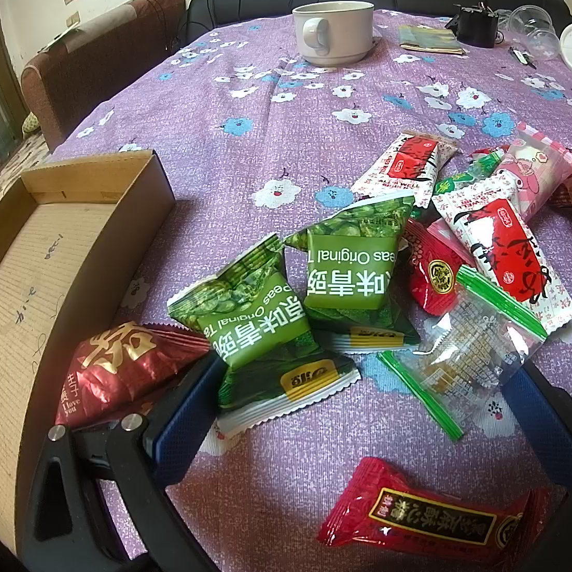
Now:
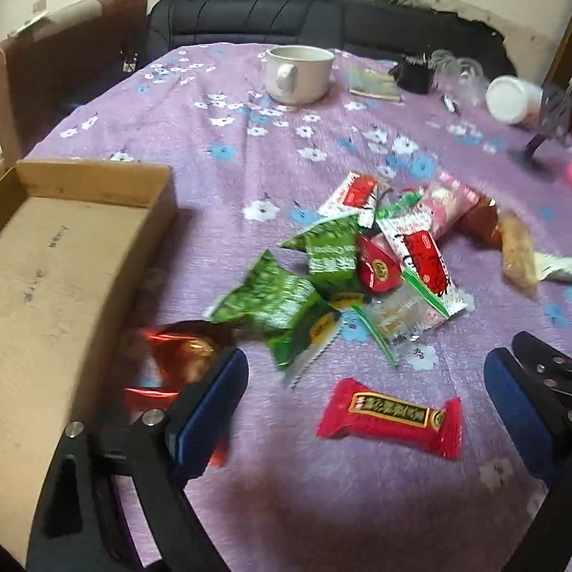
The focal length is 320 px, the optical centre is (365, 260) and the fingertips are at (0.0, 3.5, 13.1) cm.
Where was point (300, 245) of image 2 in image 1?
[303, 244]
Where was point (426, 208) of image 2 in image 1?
[510, 175]
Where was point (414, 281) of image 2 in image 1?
[485, 288]
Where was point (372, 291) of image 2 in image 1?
[424, 313]
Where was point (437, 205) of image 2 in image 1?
[525, 170]
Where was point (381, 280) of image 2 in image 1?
[442, 293]
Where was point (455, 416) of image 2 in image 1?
[535, 515]
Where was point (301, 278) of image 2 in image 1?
[292, 296]
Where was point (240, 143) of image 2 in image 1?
[260, 113]
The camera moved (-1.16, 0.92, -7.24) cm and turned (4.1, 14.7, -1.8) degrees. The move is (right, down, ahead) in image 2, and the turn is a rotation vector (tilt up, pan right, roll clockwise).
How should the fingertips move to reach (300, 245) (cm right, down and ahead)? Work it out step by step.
Match in image 1: (303, 244)
Lens distortion: small
With the camera's turn undone = (303, 244) rotated by (-4.1, -14.7, 1.8) degrees = (212, 263)
Disparity in x = 212 - 300 = -88 px
Pixels from centre = 212 - 365 = -153 px
Depth = (focal length × move right - pixels from centre × move ahead) / disparity = (320 × (-1.16) - (-153) × (-7.24)) / (-88) = (-371.2 - 1107.72) / (-88) = -1478.92 / (-88) = 16.8 cm
Right of the camera = (x - centre x) × depth / focal length = (300 - 365) × 16.8 / 320 = -3.4 cm
Down from the camera = (y - centre y) × depth / focal length = (245 - 260) × 16.8 / 320 = -0.8 cm
From the fingertips = (right, down, depth) - fingertips = (-3.4, -0.8, 16.8) - (0.0, 3.5, 13.1) = (-3.4, -4.3, 3.7) cm
Would the fingertips close on that exact spot? no
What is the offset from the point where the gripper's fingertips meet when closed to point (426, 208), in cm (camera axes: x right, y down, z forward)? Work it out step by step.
Match in image 1: (510, 175)
Lens distortion: too large to triangulate
Depth by eye ≈ 22.2 cm
Right of the camera ≈ 4.4 cm
Down from the camera ≈ -3.7 cm
From the fingertips = (right, down, depth) - fingertips = (4.4, -3.7, 22.2) - (0.0, 3.5, 13.1) = (4.4, -7.2, 9.1) cm
Would the fingertips close on that exact spot? no
